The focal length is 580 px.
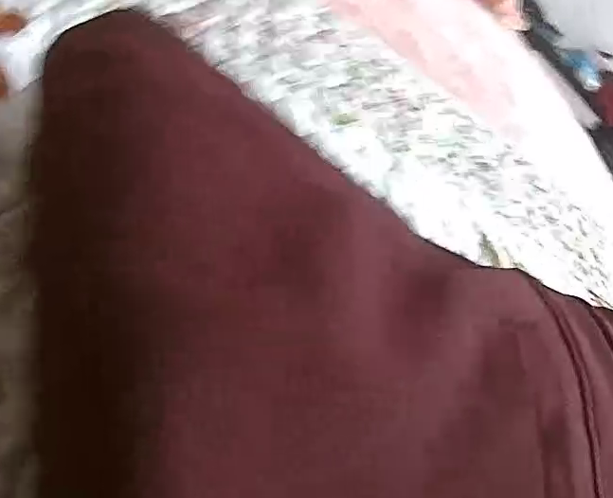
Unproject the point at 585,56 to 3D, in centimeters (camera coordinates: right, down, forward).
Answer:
(106.0, -77.5, 194.9)

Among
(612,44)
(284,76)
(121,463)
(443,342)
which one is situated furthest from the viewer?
(612,44)

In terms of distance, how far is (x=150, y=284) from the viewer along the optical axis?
100mm

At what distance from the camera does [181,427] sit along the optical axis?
0.290ft

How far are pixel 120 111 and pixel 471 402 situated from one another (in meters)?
0.111

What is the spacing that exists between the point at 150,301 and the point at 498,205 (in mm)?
337

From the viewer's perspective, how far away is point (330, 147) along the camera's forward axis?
0.878 feet

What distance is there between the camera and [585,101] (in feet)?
6.288

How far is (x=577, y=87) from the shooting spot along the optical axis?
187.3 cm

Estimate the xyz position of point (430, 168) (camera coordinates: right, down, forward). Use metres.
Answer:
(0.074, -0.049, 0.339)

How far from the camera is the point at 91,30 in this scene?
0.139 metres

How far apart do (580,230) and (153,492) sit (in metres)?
0.552

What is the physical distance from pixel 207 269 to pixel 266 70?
19.1 centimetres

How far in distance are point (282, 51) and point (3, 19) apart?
0.496ft

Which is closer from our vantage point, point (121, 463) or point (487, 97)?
point (121, 463)

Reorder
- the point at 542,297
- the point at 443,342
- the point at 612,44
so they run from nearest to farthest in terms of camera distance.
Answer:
the point at 443,342
the point at 542,297
the point at 612,44

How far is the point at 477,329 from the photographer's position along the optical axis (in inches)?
6.44

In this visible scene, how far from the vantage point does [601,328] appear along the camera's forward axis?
0.777ft

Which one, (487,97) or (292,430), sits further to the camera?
(487,97)

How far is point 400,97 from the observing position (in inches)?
14.94

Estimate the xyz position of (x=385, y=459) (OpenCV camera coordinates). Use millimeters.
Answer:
(17, 43, 115)

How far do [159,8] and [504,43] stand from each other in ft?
3.007

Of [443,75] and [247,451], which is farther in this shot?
[443,75]
